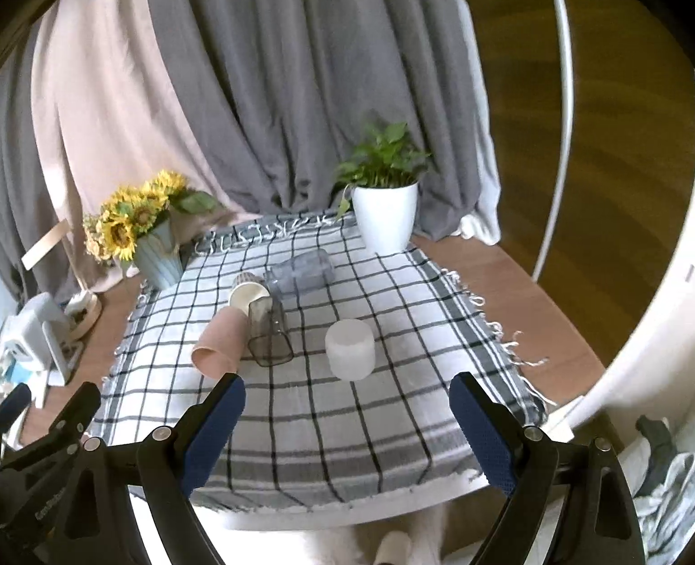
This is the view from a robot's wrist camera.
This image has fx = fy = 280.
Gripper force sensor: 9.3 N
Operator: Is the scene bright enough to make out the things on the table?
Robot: Yes, the table is brightly lit and the things on it are easy to see, though fine detail is a little soft.
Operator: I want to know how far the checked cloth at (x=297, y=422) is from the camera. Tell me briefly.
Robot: Relative to the camera, the checked cloth at (x=297, y=422) sits at a depth of 31.7 centimetres.
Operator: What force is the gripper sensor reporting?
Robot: 9.3 N
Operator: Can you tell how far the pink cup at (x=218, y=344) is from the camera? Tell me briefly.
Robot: The depth of the pink cup at (x=218, y=344) is 35.0 centimetres.
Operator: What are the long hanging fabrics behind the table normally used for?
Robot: They are curtains, normally used to cover a window and block light or give privacy.
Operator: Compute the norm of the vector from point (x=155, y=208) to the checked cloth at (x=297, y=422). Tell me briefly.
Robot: From point (x=155, y=208) to the checked cloth at (x=297, y=422) it is 48.1 centimetres.
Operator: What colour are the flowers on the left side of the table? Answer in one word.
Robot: Yellow
